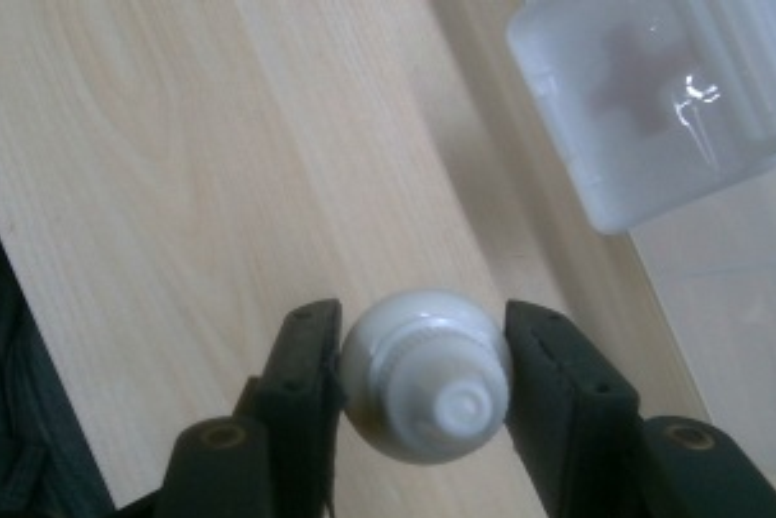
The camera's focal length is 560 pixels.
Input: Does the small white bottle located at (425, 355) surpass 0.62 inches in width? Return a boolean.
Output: true
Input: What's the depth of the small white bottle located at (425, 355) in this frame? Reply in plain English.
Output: From where the picture was taken, the small white bottle located at (425, 355) is about 8 centimeters away.
